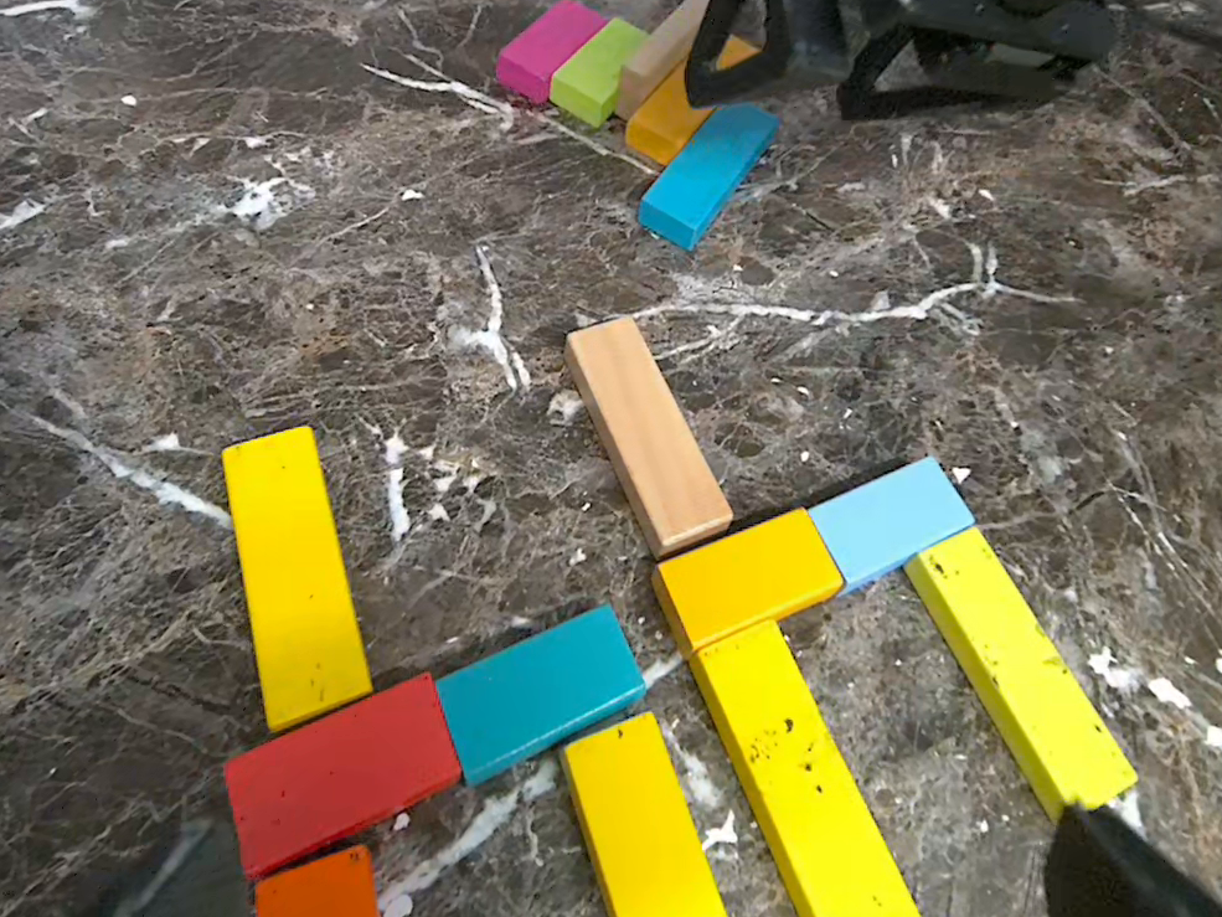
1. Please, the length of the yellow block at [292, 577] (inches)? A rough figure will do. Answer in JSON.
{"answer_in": 3}
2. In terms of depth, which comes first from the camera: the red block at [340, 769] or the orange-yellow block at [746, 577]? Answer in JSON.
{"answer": "red block"}
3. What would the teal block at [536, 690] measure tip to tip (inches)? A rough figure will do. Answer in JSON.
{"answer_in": 2}
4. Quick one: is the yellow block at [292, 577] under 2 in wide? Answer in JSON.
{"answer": true}
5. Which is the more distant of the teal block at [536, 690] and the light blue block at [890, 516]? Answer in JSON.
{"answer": "light blue block"}
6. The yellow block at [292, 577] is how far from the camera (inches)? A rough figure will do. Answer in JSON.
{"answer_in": 10}
